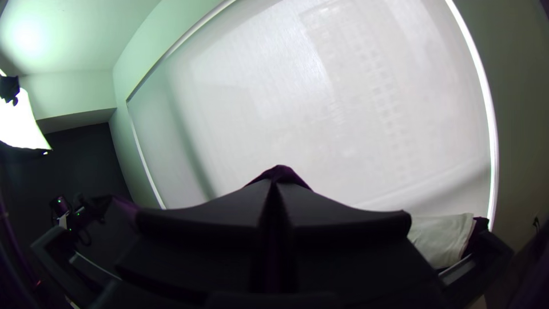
pixel column 138, row 186 depth value - 1.251 meters
estimated 3D distance, pixel column 142, row 56 to pixel column 138, row 186 - 0.990 meters
pixel column 142, row 56 depth value - 0.964 meters
